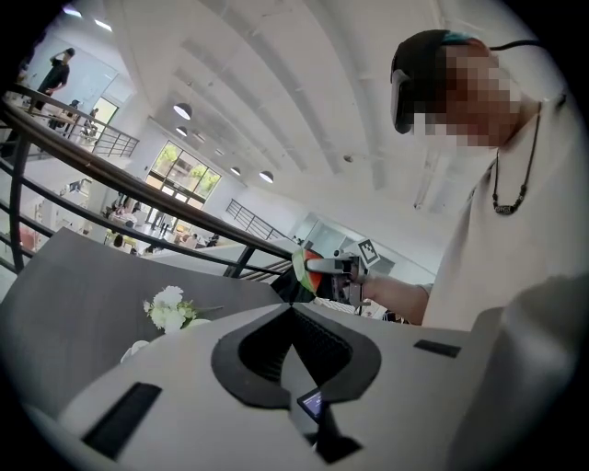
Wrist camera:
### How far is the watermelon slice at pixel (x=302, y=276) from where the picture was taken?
26.5 centimetres

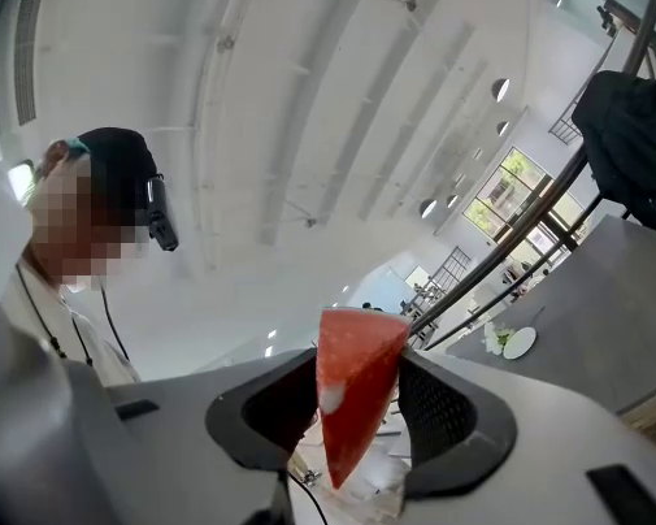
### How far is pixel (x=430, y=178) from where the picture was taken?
520.4 centimetres

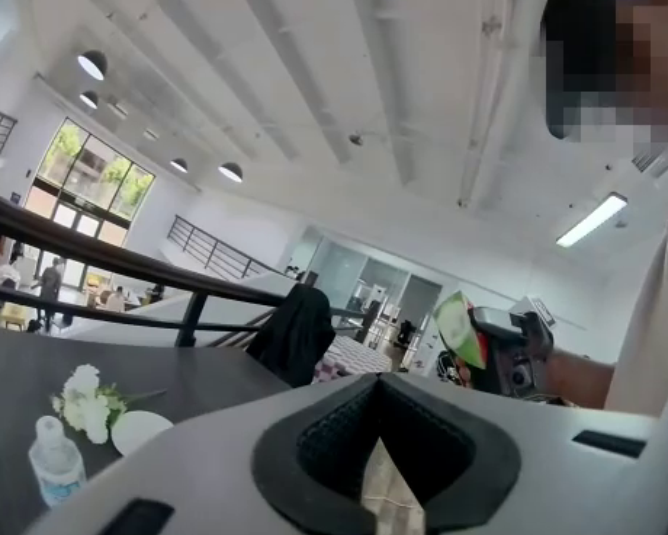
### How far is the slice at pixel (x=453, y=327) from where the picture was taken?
21.7 centimetres

